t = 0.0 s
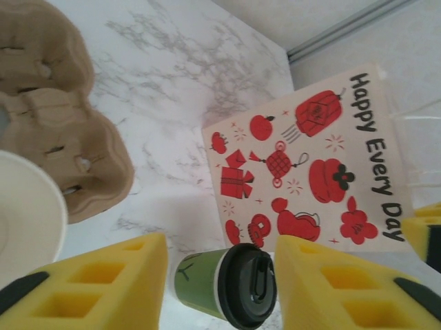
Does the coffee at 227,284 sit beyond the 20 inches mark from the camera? No
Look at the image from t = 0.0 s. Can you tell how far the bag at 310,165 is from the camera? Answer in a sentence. Its depth is about 13.5 inches.
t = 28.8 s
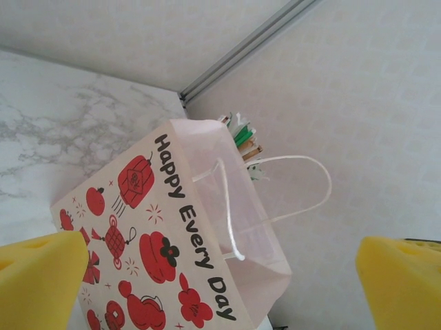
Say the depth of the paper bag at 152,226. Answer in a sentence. I'd estimate 11.2 inches.
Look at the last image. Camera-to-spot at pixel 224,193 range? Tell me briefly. Roughly 11.7 inches.
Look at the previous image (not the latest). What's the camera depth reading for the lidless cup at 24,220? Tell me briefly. About 6.0 inches.
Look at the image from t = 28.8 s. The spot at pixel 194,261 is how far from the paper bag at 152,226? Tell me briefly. approx 2.4 inches
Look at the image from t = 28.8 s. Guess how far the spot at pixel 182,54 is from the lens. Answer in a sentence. That's 26.6 inches.
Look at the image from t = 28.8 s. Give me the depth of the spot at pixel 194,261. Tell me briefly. Close to 10.2 inches.
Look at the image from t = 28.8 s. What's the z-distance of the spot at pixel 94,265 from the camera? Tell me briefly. 13.7 inches or so.
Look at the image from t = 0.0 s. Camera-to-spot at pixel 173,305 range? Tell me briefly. Maybe 13.7 inches.
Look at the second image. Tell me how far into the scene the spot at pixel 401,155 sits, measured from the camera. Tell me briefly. Looks like 22.0 inches.
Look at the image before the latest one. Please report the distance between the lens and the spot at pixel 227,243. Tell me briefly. Approximately 17.3 inches.
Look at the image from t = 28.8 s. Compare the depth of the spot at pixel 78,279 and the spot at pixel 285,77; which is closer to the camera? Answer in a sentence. It's the spot at pixel 78,279.
